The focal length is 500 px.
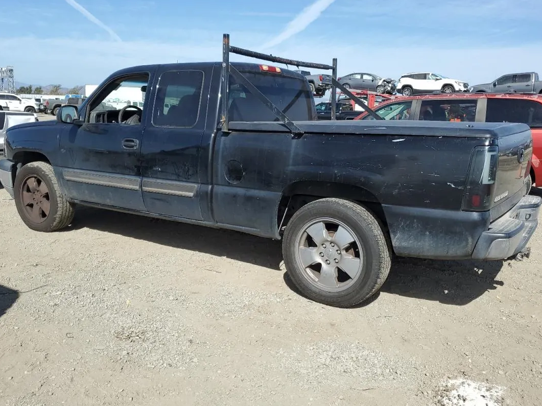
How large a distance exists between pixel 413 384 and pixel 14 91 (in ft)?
286

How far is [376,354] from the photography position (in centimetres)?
326

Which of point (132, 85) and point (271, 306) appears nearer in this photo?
point (271, 306)

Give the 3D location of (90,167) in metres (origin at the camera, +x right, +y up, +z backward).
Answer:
(-1.90, 0.38, -5.26)

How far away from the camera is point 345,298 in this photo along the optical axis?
150 inches

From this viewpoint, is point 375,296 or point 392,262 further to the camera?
point 392,262

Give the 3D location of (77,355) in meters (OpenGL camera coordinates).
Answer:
(-1.23, -0.97, -3.19)

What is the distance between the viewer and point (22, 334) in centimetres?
342

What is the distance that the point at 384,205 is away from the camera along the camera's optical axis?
3.62m

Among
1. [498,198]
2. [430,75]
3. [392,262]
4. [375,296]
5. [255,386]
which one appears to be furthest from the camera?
[430,75]

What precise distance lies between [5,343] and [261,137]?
2362 millimetres

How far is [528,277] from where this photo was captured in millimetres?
4641

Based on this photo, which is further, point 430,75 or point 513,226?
point 430,75

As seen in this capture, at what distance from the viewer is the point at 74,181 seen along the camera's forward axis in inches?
214

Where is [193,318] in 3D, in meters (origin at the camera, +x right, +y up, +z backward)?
(-0.57, -0.86, -3.72)

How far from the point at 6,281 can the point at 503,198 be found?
4.09m

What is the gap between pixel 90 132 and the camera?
524 centimetres

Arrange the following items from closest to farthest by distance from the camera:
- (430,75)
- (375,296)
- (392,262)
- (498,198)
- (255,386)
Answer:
(255,386), (498,198), (375,296), (392,262), (430,75)

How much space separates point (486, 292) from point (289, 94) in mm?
2681

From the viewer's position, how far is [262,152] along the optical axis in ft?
13.4

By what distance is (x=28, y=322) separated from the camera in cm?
360

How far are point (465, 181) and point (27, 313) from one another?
10.7ft

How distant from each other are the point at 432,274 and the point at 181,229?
9.66 feet
